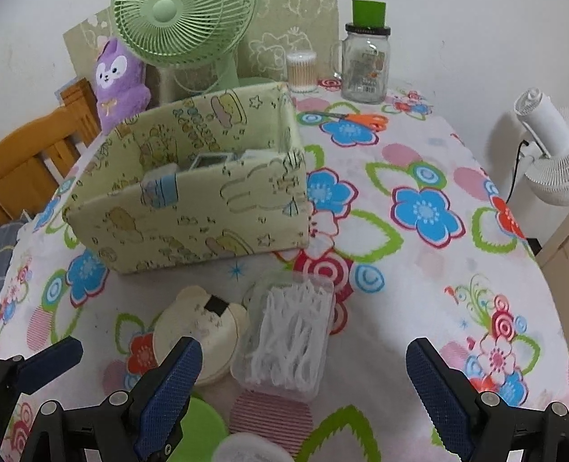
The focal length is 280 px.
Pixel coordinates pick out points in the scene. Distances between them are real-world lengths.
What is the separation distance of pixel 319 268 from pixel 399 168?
16.9 cm

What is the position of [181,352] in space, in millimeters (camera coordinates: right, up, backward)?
(-41, -45, -93)

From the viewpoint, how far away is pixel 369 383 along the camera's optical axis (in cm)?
16.1

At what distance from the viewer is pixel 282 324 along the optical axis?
0.184 meters

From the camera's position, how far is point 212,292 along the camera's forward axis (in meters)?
0.223

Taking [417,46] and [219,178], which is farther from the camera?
[417,46]

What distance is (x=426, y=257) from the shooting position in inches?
8.72

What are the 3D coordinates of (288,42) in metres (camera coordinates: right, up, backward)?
(0.001, 0.383, -0.465)

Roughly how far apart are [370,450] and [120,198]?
239 millimetres

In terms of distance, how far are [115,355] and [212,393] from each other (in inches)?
3.97

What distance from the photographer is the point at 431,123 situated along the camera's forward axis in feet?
1.239

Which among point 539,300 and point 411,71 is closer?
point 539,300

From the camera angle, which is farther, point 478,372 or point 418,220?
point 418,220

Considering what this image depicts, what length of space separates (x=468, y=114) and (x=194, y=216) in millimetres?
702

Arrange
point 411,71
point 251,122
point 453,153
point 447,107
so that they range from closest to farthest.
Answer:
point 251,122
point 453,153
point 411,71
point 447,107

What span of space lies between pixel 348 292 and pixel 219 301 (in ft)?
0.336

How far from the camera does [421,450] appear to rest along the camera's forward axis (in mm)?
123

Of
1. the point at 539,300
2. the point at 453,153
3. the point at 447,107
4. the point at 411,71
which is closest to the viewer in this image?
the point at 539,300

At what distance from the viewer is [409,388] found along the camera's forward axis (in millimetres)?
154

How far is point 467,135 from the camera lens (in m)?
0.594

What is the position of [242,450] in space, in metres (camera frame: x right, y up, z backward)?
(-0.028, -0.129, -0.126)

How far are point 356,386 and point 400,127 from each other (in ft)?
1.167

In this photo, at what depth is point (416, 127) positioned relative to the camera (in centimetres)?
36.8
